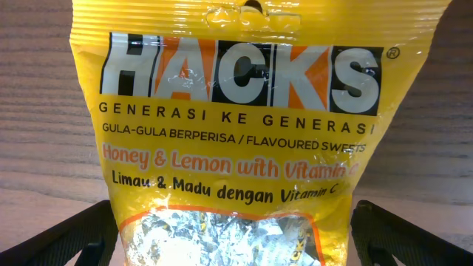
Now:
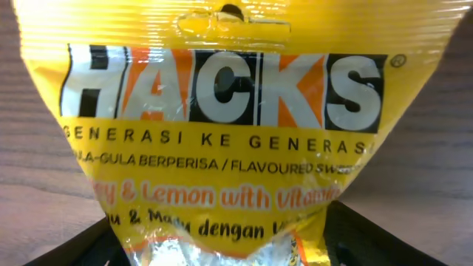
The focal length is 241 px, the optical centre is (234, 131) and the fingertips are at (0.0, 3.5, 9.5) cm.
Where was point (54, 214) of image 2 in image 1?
[56, 217]
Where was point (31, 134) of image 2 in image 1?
[38, 143]
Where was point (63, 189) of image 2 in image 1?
[67, 194]
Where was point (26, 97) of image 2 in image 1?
[35, 109]
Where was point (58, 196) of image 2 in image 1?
[61, 201]
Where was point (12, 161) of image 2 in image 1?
[19, 167]
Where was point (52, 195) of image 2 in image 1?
[56, 199]
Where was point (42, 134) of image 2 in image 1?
[49, 143]
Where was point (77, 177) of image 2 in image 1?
[81, 183]
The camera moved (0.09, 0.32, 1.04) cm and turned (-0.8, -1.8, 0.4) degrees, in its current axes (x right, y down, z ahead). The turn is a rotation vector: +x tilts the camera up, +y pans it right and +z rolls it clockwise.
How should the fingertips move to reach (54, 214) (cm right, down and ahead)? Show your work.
In image 1: (56, 217)
Lens distortion: small
Corrected for the turn = (56, 217) rotated by (0.8, 1.8, -0.4) degrees = (69, 213)
Disparity in x = 69 - 54 = 15 px
Pixels from centre = 69 - 234 = -165 px
Depth = (focal length × move right - pixels from centre × move ahead) / disparity = (241 × 0.09 - (-165) × 1.04) / 15 = (21.69 - (-171.6)) / 15 = 193.29 / 15 = 12.9 cm
Right of the camera ≈ -9.8 cm
Down from the camera ≈ 4.5 cm
Offset = (right, down, depth) - fingertips = (-9.8, 4.5, 12.9) - (0.0, 3.5, 9.5) = (-9.8, 1.0, 3.4) cm
Would closing now pinch that exact spot? no
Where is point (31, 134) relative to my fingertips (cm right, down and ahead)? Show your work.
In image 1: (38, 143)
Lens distortion: small
Corrected for the turn = (38, 143) rotated by (0.8, 1.8, -0.4) degrees = (50, 141)
Disparity in x = 50 - 31 = 19 px
Pixels from centre = 50 - 234 = -184 px
Depth = (focal length × move right - pixels from centre × move ahead) / disparity = (241 × 0.09 - (-184) × 1.04) / 19 = (21.69 - (-191.36)) / 19 = 213.05 / 19 = 11.2 cm
Right of the camera ≈ -9.6 cm
Down from the camera ≈ 0.1 cm
Offset = (right, down, depth) - fingertips = (-9.6, 0.1, 11.2) - (0.0, 3.5, 9.5) = (-9.6, -3.4, 1.7) cm
Would closing now pinch that exact spot? no
